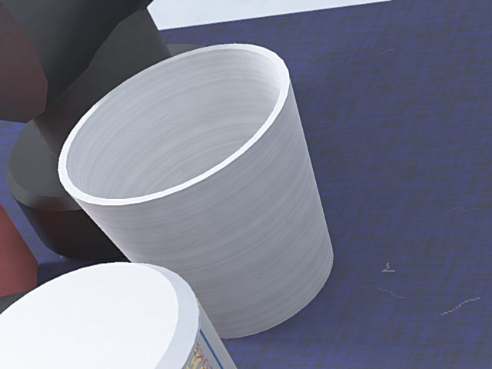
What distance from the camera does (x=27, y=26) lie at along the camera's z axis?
1.833 feet

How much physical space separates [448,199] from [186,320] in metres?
0.20

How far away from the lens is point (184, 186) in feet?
1.66

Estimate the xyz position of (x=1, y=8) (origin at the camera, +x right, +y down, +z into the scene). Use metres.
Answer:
(-0.088, -0.063, 0.556)

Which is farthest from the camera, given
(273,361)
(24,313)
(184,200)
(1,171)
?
(1,171)

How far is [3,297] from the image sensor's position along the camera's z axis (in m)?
0.58

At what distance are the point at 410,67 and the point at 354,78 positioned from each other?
0.086 feet

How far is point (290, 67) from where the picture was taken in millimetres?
697

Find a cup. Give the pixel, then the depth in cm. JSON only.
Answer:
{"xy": [224, 214], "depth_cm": 51.8}

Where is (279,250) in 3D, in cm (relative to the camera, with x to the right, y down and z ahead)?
(1.2, 2.3, 54.0)

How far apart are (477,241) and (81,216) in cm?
16.1

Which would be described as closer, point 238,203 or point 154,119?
point 238,203

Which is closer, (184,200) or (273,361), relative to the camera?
(184,200)

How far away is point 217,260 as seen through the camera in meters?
0.53

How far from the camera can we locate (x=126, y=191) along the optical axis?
0.58 meters

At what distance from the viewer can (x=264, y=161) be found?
1.698ft

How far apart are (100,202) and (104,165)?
53 millimetres

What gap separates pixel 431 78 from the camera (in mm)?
644
